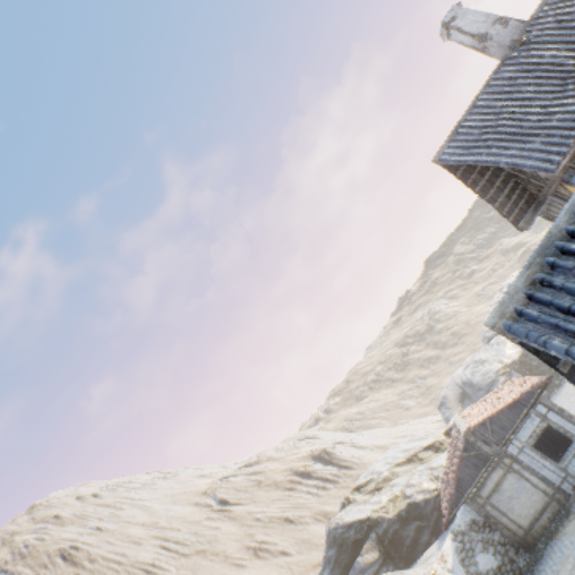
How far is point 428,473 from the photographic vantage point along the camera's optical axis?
38.1m

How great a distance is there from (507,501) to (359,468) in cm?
4315

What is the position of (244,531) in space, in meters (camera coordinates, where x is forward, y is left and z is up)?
(63.67, 5.89, -28.83)

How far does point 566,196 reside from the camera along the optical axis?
16365 mm

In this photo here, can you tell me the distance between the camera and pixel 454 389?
5015 centimetres

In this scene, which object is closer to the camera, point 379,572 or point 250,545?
point 379,572

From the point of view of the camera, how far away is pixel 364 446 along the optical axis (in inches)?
2771

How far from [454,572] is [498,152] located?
56.2ft

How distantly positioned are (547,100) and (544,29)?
299 centimetres

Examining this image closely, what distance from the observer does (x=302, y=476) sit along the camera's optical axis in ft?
228

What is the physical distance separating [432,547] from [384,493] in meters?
5.97

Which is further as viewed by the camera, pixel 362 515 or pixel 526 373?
pixel 526 373

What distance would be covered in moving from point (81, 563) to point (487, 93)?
239ft

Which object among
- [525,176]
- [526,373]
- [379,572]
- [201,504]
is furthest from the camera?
[201,504]

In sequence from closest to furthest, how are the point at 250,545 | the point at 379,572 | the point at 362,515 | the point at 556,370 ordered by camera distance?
the point at 556,370
the point at 379,572
the point at 362,515
the point at 250,545

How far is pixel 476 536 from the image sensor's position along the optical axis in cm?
2416

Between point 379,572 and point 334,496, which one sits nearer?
point 379,572

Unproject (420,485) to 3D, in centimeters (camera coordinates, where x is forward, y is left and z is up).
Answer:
(3721, -839, -1295)

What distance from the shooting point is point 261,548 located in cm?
5869

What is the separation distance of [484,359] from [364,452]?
2661cm

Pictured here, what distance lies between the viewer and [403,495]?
3732 cm

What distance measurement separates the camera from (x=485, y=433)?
2521 cm

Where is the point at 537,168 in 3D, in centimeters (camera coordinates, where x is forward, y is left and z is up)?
(1319, -590, 298)
